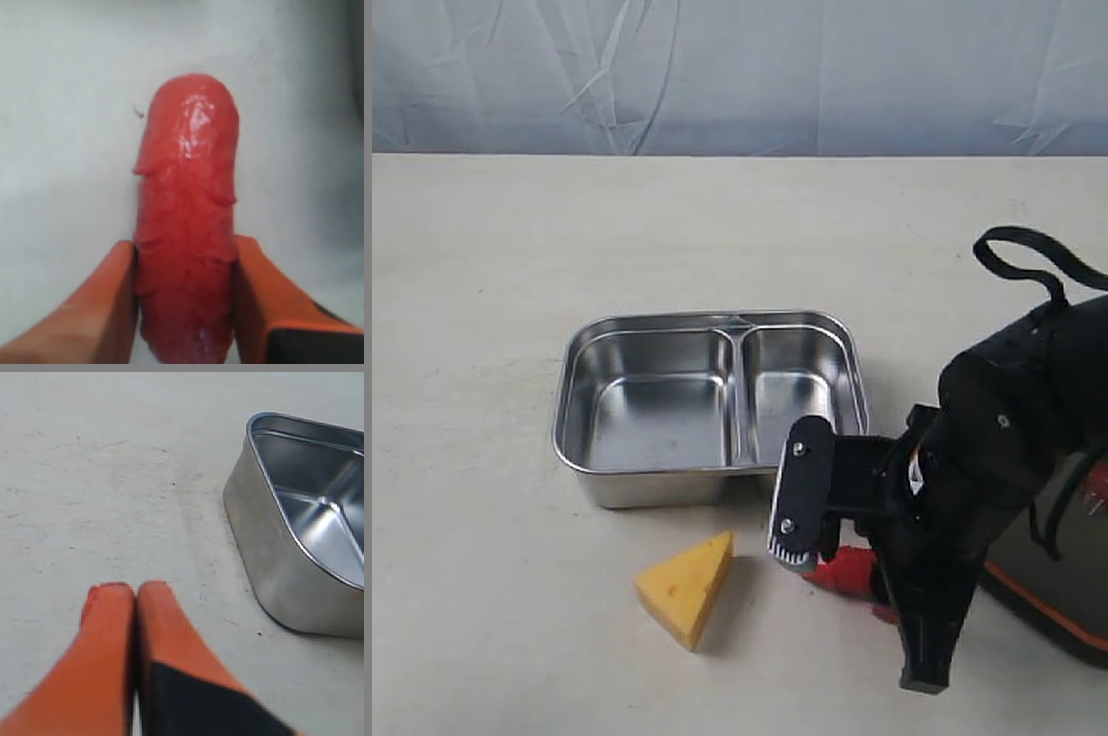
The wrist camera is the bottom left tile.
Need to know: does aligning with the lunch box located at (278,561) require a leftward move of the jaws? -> no
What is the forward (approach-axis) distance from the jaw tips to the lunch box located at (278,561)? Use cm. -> 16.7
